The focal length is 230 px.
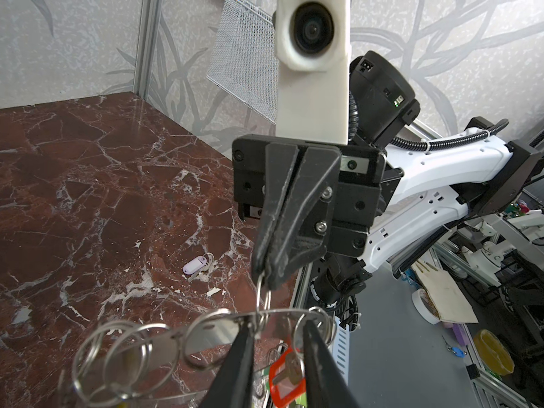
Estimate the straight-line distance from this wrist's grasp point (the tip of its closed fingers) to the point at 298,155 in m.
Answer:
0.092

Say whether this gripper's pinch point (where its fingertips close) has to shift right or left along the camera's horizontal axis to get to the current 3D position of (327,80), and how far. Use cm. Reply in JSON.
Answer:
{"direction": "right", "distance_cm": 3.1}

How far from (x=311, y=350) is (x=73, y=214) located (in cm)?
48.8

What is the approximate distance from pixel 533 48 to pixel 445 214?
0.443 m

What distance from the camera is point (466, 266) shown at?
3.557ft

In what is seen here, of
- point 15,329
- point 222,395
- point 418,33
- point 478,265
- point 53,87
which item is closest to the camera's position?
point 222,395

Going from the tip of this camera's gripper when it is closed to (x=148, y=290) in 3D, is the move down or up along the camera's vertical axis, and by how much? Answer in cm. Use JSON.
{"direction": "down", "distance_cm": 8.1}

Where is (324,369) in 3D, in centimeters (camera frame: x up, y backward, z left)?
(-4.6, -6.7, -1.6)

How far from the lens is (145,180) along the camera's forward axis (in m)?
0.532

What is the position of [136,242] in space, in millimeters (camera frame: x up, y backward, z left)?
(-65, -425, 246)

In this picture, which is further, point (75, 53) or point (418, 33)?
point (75, 53)

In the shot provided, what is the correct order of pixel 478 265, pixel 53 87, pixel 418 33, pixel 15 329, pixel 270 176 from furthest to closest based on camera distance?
1. pixel 478 265
2. pixel 53 87
3. pixel 418 33
4. pixel 15 329
5. pixel 270 176

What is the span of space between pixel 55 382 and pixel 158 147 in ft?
1.623

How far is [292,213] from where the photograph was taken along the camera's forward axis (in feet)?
0.337

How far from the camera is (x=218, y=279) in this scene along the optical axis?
0.450 meters

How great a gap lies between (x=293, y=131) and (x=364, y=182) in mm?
60

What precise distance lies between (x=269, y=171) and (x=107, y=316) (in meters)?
0.354

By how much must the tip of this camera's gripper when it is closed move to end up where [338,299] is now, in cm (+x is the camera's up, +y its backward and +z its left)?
(-14.5, -40.4, -14.5)

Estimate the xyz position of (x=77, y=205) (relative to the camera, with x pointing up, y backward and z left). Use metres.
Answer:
(-0.002, -0.421, 0.347)

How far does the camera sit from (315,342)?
7.8 cm

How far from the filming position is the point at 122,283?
370mm

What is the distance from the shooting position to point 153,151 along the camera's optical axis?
24.00 inches

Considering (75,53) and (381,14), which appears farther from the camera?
(75,53)

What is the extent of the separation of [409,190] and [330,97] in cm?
20.1

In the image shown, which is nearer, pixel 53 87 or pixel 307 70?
pixel 307 70

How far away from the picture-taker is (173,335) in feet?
0.327

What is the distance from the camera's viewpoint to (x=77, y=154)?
0.494m
